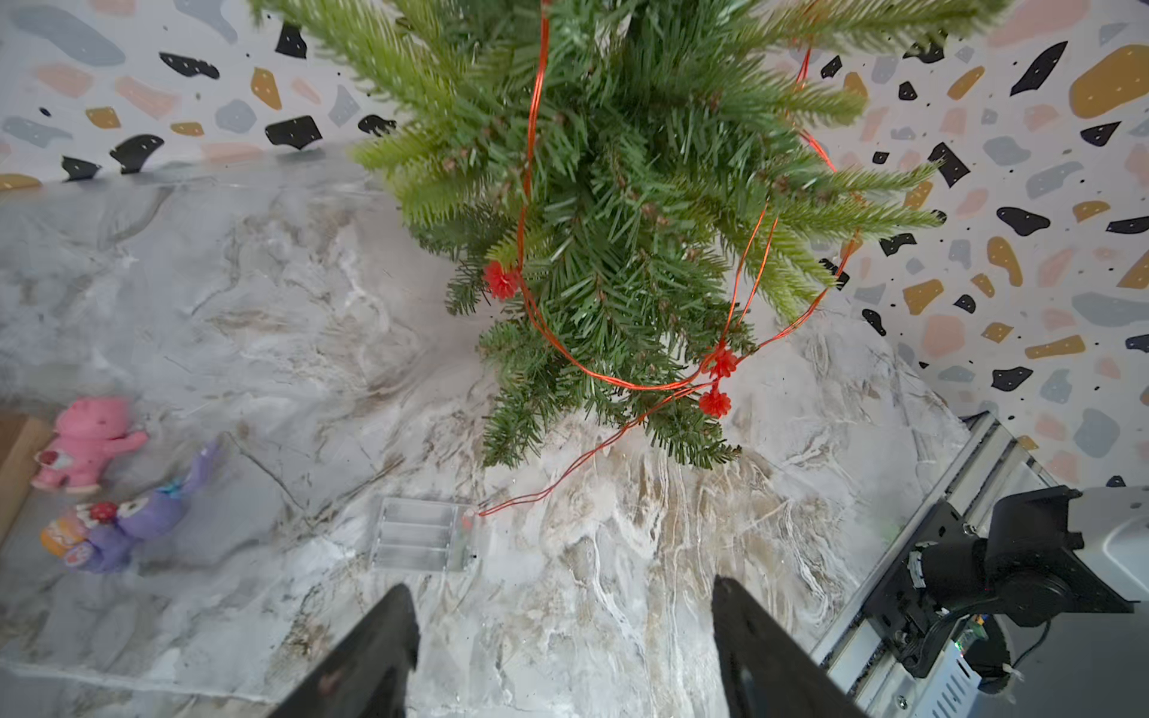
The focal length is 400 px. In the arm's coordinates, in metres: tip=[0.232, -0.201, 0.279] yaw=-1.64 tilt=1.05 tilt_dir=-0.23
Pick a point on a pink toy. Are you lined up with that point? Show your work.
Pink toy: at (94, 445)
Spot straight below the gripper: (479, 630)
Offset right in the image ~ -0.284 m
Offset up in the image ~ 0.106 m
Image right, in the arm's axes = (cos(yaw), sin(yaw)) = (cos(-1.64), sin(-1.64)) = (-0.069, -0.998)
Image up, in the arm's axes = (-sin(yaw), cos(yaw)) = (0.998, -0.069)
Move = offset right * image right + offset up * image up = -0.284 * (-0.069, -0.998) + 0.106 * (0.998, -0.069) = (0.125, 0.276) m
New position = tip + move = (0.232, -0.201) + (0.125, 0.276) = (0.357, 0.075) m
Length of the move = sqrt(0.125**2 + 0.276**2) = 0.303 m
Lined up (within 0.02 m)? 0.303 >= 0.02, so no
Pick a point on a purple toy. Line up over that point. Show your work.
Purple toy: at (117, 528)
Spot straight below the gripper: (479, 630)
Offset right in the image ~ -0.242 m
Offset up in the image ~ 0.053 m
Image right, in the arm's axes = (cos(yaw), sin(yaw)) = (cos(-1.64), sin(-1.64)) = (-0.069, -0.998)
Image up, in the arm's axes = (-sin(yaw), cos(yaw)) = (0.998, -0.069)
Move = offset right * image right + offset up * image up = -0.242 * (-0.069, -0.998) + 0.053 * (0.998, -0.069) = (0.070, 0.238) m
New position = tip + move = (0.232, -0.201) + (0.070, 0.238) = (0.302, 0.037) m
Length of the move = sqrt(0.070**2 + 0.238**2) = 0.248 m
Lined up already (within 0.02 m)? 0.248 >= 0.02, so no
